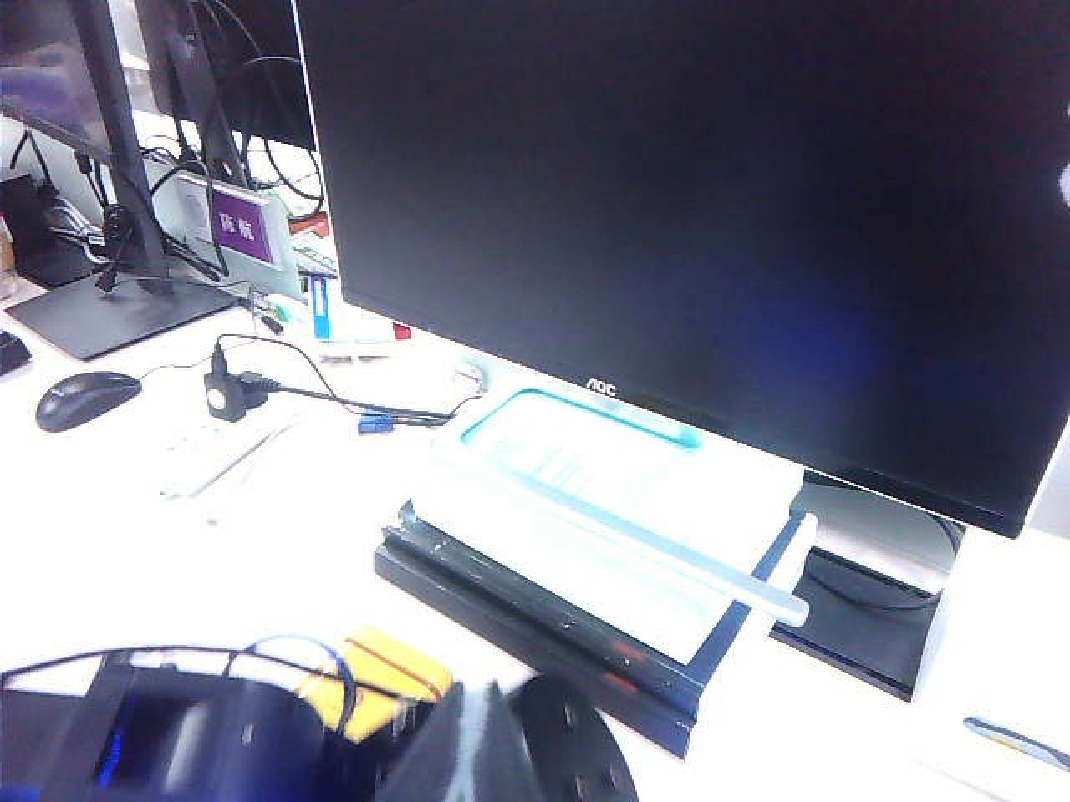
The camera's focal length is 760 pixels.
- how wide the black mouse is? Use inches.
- 2.0 inches.
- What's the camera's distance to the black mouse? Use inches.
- 32.8 inches.
